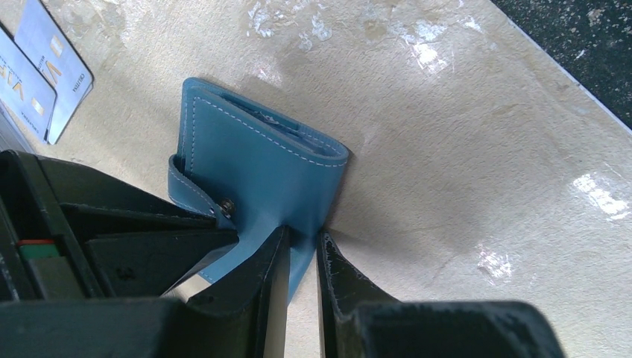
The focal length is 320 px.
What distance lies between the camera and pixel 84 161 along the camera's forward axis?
21.7cm

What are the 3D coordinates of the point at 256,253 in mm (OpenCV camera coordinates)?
(-21, 24, 107)

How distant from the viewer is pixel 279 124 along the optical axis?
0.444ft

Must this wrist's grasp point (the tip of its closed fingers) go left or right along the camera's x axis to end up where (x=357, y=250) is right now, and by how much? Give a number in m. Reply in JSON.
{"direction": "right", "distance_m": 0.025}

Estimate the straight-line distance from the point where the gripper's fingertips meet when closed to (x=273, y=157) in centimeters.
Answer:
3.9

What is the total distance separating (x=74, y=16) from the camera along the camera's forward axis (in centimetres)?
16.6

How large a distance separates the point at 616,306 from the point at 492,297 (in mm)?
38

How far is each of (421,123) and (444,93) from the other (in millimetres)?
12

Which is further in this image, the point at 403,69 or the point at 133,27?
the point at 133,27

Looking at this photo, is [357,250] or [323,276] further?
[357,250]

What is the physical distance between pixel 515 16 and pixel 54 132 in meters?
0.271

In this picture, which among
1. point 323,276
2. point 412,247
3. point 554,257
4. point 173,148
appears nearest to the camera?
point 323,276

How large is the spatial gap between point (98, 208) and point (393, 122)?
3.89 inches

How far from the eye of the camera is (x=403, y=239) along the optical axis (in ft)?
0.440

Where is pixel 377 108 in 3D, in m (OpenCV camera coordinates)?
(0.021, -0.027, 0.117)

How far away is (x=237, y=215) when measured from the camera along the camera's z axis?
0.156 metres

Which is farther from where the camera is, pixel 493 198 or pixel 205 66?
pixel 205 66

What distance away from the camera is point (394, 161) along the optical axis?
0.122m

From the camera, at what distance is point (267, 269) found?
93 mm

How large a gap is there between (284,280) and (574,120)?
0.342 ft

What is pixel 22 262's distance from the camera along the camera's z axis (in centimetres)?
6.8

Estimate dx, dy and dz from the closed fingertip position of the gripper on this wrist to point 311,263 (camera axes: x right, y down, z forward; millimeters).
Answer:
(3, 17, 13)

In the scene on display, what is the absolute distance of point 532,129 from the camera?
0.099m

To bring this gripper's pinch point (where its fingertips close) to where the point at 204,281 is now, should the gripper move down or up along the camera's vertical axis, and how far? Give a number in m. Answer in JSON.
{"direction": "down", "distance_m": 0.042}

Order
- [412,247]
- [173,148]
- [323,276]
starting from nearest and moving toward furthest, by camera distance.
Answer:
[323,276] → [412,247] → [173,148]

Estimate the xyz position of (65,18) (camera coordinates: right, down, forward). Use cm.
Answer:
(-13.7, -8.8, 17.0)

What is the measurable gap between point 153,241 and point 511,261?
0.127m
